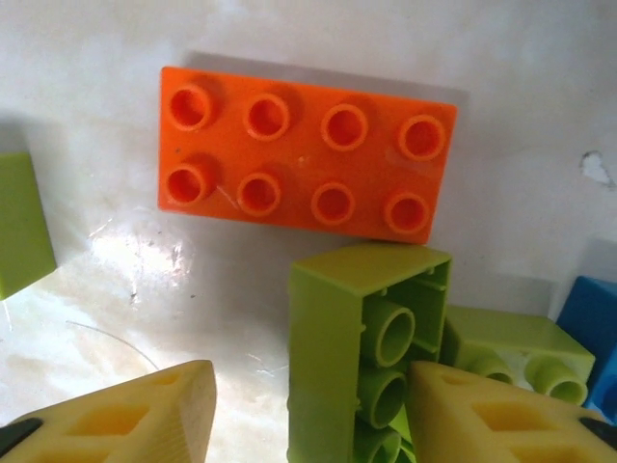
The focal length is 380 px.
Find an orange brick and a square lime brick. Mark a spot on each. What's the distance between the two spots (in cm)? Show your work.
Orange brick: at (257, 149), depth ≈ 8.2 cm
Square lime brick: at (26, 253), depth ≈ 9.2 cm
Gap in the image plane ≈ 6.2 cm
Depth gap = 9.2 − 8.2 = 1.0 cm
Distance = √(gap in the image plane² + depth gap²) = √(6.2² + 1.0²) = 6.3 cm
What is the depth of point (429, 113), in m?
0.079
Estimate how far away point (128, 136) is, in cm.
9.2
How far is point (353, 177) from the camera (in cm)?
8.3
